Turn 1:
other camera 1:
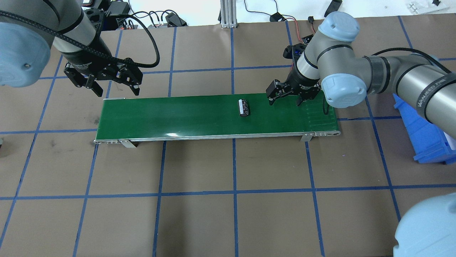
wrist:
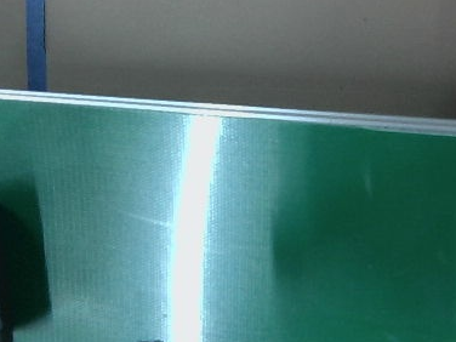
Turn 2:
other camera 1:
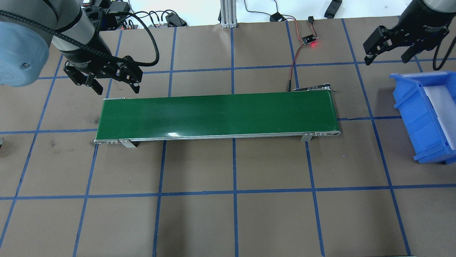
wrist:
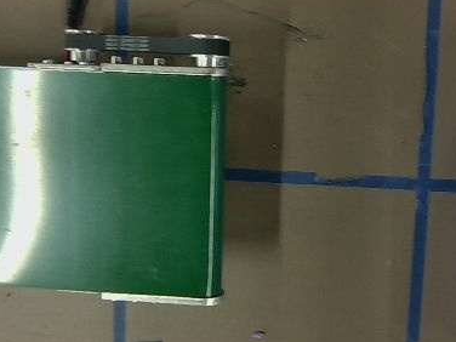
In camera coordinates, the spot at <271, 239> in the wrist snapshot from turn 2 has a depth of 451mm.
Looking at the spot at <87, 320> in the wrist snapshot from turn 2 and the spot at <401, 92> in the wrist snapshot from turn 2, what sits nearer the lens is the spot at <401, 92> in the wrist snapshot from turn 2.
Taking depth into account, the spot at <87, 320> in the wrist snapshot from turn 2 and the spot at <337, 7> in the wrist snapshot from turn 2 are 325mm apart.
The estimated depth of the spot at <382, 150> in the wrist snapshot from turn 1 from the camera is 162mm.
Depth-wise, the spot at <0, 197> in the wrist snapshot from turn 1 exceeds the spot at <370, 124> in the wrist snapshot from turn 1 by 56mm.
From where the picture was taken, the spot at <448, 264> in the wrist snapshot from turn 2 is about 433mm away.
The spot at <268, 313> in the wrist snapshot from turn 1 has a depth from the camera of 187mm.
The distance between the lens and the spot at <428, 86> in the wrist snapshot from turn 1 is 210mm.
